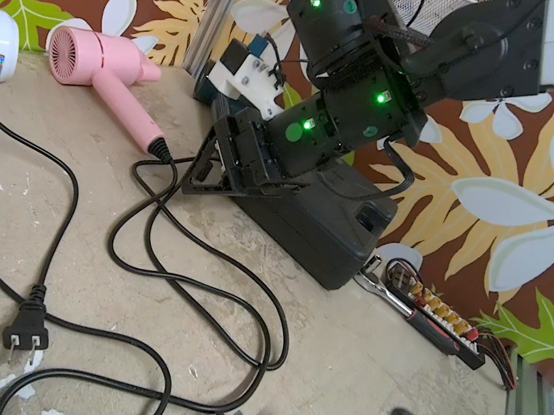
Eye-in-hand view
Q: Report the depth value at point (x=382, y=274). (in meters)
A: 0.600 m.
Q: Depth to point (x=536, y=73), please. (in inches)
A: 11.2 in.
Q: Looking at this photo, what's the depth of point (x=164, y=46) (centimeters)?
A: 76.2 cm.
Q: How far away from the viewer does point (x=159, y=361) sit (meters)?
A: 0.285 m.
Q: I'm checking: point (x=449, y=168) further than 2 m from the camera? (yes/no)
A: No.
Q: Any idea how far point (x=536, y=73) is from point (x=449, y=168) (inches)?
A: 15.8 in.
